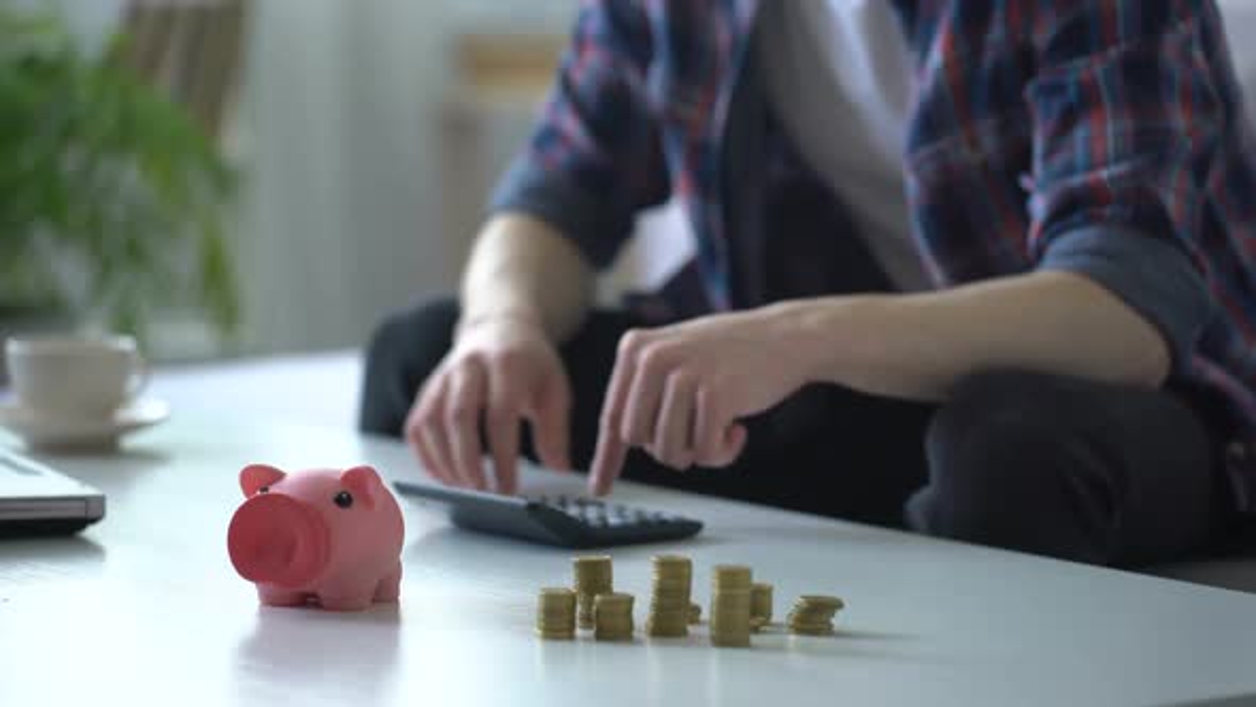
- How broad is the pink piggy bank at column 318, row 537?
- Approximately 9 centimeters.
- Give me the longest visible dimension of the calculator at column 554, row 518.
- Probably 17 centimeters.
